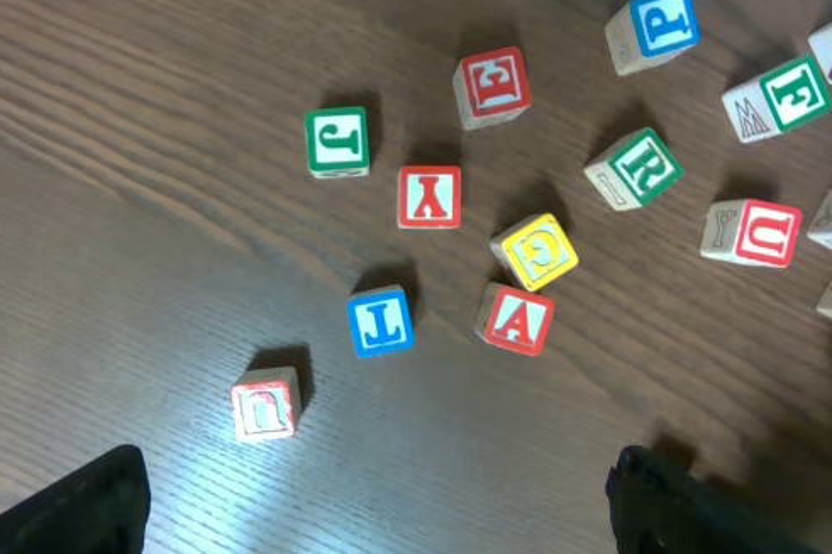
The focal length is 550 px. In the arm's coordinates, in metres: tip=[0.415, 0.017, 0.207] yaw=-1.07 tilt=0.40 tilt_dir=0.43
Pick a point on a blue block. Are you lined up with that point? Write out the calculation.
Blue block: at (380, 319)
Spot straight below the gripper: (361, 331)
Error right in the picture ~ 0.010 m
Error up in the picture ~ 0.006 m
Picture right, in the arm's axes = (cos(yaw), sin(yaw)) = (cos(-1.07), sin(-1.07)) = (0.480, -0.877)
Picture up, in the arm's axes = (-sin(yaw), cos(yaw)) = (0.877, 0.480)
Move = error right * picture right + error up * picture up = 0.010 * (0.480, -0.877) + 0.006 * (0.877, 0.480) = (0.010, -0.006) m
New position = tip + move = (0.415, 0.017) + (0.010, -0.006) = (0.425, 0.011) m
Length of the move = sqrt(0.010**2 + (-0.006)**2) = 0.012 m
Lined up (within 0.02 m)? 0.012 < 0.02, so yes
